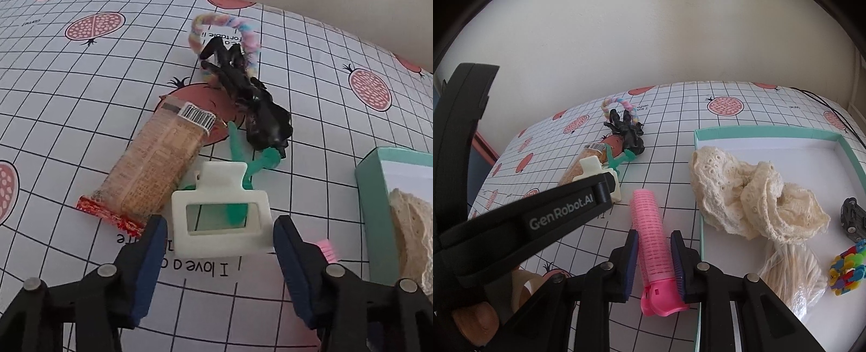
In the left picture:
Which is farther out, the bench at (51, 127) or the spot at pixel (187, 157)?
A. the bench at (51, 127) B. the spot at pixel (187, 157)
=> A. the bench at (51, 127)
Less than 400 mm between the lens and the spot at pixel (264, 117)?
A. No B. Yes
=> B. Yes
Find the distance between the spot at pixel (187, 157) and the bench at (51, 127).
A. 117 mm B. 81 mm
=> A. 117 mm
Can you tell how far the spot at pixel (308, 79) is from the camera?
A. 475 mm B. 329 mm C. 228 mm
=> C. 228 mm
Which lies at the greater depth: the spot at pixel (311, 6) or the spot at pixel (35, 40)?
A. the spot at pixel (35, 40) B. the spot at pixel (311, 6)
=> B. the spot at pixel (311, 6)
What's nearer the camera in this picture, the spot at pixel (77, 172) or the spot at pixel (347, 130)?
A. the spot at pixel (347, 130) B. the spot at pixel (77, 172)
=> B. the spot at pixel (77, 172)
